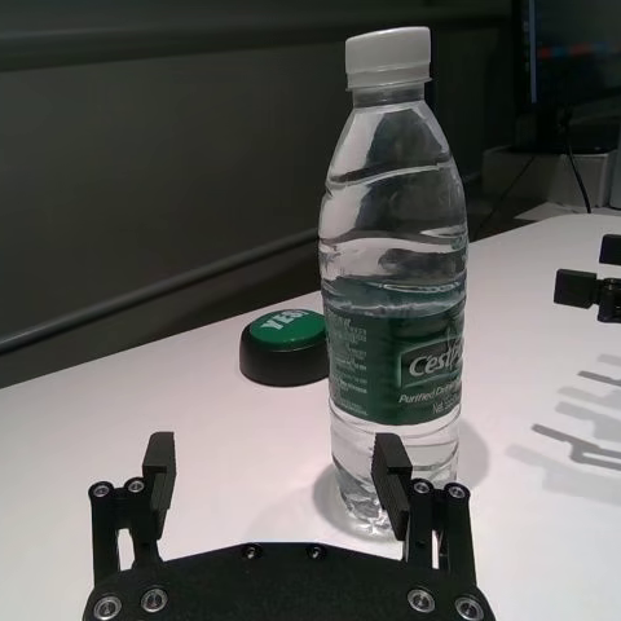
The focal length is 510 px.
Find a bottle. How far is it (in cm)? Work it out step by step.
Pixel: (395, 259)
Endpoints: (321, 282), (466, 282)
Span in pixels = 466 - 321 = 145 px
True span: about 6.1 cm
Depth = focal length * true span / span in pixels = 510 * 6.1 / 145 = 21.5 cm
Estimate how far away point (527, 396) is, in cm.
34.6
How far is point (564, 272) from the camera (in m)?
0.27
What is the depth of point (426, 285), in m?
0.20
